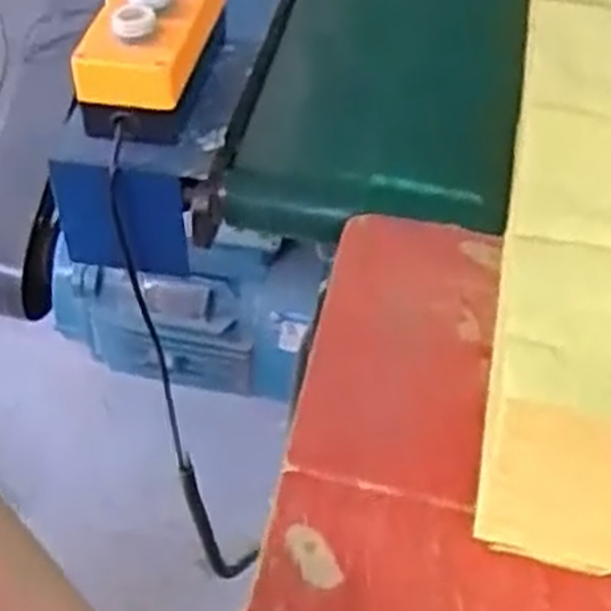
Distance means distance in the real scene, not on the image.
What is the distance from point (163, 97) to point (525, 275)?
294mm

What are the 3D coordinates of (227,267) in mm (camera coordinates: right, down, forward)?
(-103, -49, 1269)

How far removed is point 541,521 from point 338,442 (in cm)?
11.6

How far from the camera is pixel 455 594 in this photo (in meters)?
0.502

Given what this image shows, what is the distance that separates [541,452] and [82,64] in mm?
392

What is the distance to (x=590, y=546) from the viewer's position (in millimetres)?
504

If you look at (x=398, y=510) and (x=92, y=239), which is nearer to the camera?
(x=398, y=510)

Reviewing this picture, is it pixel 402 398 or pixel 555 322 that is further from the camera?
pixel 402 398

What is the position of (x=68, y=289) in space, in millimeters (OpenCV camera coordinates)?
(-330, -22, 1342)

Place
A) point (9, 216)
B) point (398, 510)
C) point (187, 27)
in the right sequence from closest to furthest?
point (398, 510)
point (187, 27)
point (9, 216)

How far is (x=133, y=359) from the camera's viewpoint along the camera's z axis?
132.3 centimetres

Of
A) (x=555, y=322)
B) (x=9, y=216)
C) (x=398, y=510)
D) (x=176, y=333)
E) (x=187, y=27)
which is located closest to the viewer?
(x=555, y=322)

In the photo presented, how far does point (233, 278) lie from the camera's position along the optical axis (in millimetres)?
1278

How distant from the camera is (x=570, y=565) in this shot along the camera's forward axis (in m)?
0.516

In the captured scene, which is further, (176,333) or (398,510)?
(176,333)

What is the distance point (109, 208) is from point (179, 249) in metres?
0.060

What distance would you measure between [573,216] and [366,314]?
14.4cm

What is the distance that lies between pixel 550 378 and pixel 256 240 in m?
0.797

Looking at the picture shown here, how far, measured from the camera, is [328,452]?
0.547m

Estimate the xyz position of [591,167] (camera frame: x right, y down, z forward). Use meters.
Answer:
(0.157, -0.076, 0.571)

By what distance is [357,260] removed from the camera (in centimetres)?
66.7

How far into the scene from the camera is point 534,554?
51.5cm

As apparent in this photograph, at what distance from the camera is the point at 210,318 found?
1309mm
